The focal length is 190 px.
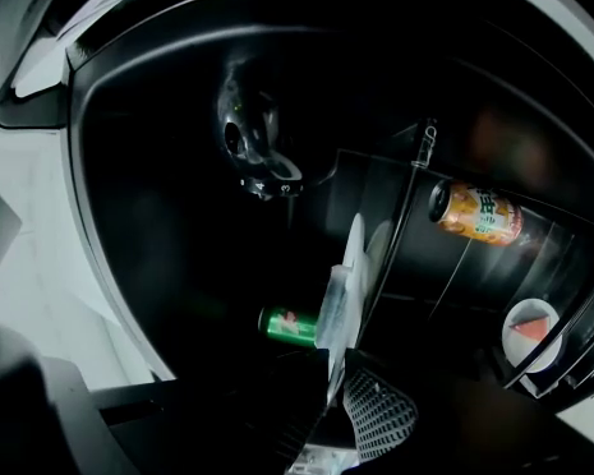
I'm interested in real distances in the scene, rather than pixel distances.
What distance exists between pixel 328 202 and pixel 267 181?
23.6 centimetres

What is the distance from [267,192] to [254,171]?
0.015m

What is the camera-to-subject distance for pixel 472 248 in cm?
24.8

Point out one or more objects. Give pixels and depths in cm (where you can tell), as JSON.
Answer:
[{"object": "red-and-white cup", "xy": [529, 328]}, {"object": "plate", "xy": [355, 270]}, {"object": "green can", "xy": [290, 323], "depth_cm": 25.6}, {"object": "dark fridge", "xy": [173, 187]}, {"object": "orange can", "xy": [480, 213], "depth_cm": 14.8}]

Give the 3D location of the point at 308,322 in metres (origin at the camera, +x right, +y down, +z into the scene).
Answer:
(0.013, 0.118, 0.253)

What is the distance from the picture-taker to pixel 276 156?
0.293 feet

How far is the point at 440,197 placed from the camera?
0.183 m

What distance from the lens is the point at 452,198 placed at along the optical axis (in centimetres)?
16.2

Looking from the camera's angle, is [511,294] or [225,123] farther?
[511,294]

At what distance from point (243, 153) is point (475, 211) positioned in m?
0.219

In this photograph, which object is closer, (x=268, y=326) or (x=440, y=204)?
(x=440, y=204)

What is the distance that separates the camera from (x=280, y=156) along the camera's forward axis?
0.090 m

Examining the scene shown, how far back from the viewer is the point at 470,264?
25.7 cm

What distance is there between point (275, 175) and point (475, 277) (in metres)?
0.393

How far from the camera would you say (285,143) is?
0.088m

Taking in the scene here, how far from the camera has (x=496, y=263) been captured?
9.58 inches

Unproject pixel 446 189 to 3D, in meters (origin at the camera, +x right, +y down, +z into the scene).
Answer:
(0.161, -0.058, 0.172)

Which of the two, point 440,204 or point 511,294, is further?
point 511,294
